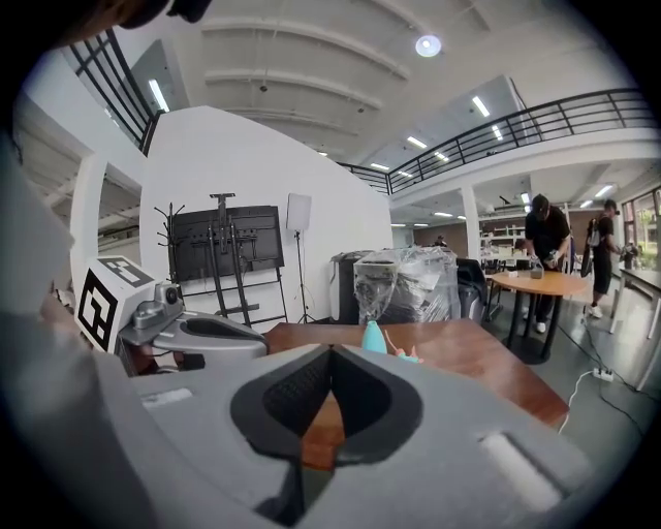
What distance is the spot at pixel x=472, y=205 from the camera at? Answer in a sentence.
From the lens, the spot at pixel x=472, y=205 is about 2.496 m away.
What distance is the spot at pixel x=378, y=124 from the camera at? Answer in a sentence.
From the lens, the spot at pixel x=378, y=124 is about 3.955 m away.
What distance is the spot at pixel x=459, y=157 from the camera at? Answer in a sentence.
From the lens, the spot at pixel x=459, y=157 is about 2.665 m away.
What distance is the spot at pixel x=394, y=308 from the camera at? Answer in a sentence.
From the lens, the spot at pixel x=394, y=308 is about 0.835 m away.
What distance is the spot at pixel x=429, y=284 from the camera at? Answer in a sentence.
From the lens, the spot at pixel x=429, y=284 is about 0.747 m away.
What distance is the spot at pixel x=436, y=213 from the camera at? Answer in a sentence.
From the lens, the spot at pixel x=436, y=213 is about 4.689 m away.
